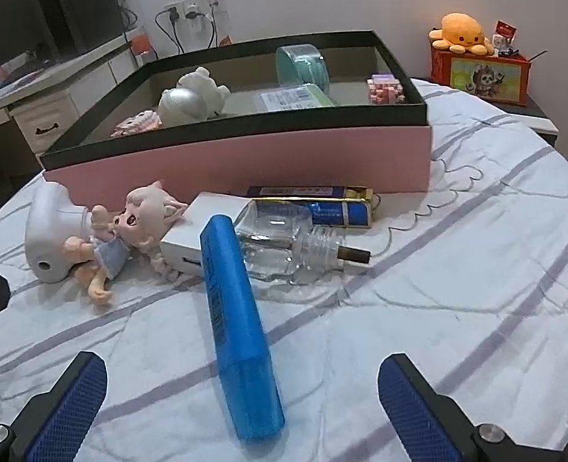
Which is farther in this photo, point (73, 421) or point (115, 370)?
point (115, 370)

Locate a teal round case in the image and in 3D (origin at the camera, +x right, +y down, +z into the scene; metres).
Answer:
(303,64), at (0.021, -0.155, 0.324)

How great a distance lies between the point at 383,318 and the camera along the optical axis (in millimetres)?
165

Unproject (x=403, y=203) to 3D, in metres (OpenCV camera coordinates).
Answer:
(0.076, -0.018, 0.226)

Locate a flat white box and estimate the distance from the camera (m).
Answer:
(186, 237), 0.201 m

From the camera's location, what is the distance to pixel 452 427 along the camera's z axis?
0.07 m

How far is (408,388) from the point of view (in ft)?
0.30

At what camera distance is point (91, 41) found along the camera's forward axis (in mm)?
1084

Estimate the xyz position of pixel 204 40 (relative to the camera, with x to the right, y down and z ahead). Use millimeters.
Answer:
(-293, -759, 1310)

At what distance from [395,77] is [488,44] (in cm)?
103.3

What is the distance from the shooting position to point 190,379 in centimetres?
15.4

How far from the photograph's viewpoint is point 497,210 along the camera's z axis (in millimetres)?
208

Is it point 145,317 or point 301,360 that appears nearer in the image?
point 301,360

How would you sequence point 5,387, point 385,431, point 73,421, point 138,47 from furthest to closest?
point 138,47 > point 5,387 > point 385,431 > point 73,421

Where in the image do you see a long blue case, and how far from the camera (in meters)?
[240,320], 0.144 meters

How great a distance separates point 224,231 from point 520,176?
21.5 cm

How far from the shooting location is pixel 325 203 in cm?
21.2

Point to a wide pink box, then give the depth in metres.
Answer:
(246, 159), 0.232 metres

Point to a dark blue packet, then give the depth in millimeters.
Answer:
(324, 201), 212 millimeters

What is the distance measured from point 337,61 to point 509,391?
0.38m

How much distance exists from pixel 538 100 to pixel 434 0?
1.872ft

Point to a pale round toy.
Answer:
(189,99)

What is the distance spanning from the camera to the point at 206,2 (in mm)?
1204
